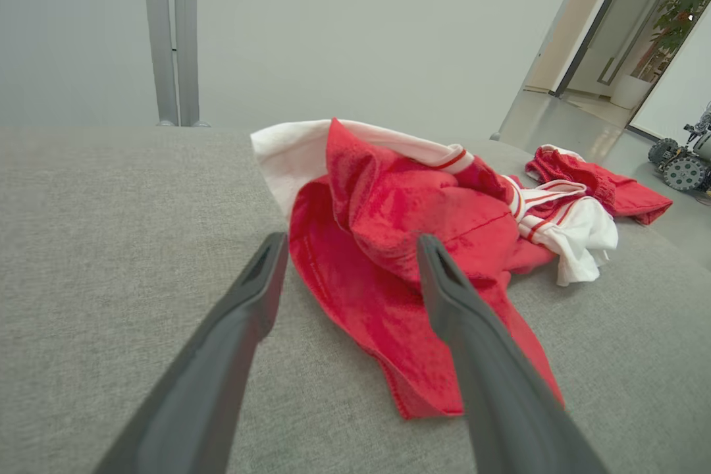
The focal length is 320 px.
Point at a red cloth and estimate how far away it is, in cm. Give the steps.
Pixel: (627, 198)
Edges: (535, 156), (660, 215)
Size in the image = √((660 − 535)² + (215 − 156)²) = 138 px
True size ≈ 19.7 cm
Distance from the camera = focal length × true size / size in the image = 320 × 19.7 / 138 = 45.7 cm
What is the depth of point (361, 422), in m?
0.153
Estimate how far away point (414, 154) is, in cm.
18.8
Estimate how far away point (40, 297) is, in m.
0.161
